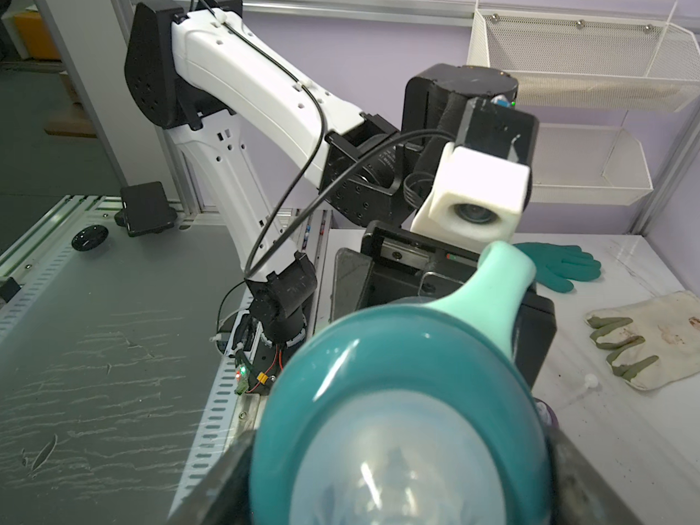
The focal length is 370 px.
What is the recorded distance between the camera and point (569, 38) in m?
0.543

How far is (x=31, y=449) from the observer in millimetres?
522

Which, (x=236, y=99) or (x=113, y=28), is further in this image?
(x=113, y=28)

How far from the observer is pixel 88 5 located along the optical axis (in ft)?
2.189

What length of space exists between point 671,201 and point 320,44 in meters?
0.787

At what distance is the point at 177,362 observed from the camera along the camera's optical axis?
0.595m

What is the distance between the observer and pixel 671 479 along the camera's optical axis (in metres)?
0.441

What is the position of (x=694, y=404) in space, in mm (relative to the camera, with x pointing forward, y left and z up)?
(501, -511, -197)

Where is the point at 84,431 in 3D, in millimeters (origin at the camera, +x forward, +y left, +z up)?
(533, 334, -199)

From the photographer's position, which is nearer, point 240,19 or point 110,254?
point 240,19

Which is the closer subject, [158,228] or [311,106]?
[311,106]

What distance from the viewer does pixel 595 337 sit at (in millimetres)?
578

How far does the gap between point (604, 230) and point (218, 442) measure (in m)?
0.862

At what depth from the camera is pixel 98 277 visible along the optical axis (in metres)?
0.721

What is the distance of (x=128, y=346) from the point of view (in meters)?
0.620

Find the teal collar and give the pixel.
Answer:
[404, 374]

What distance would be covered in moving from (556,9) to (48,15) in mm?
862

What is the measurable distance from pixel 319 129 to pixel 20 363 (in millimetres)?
596
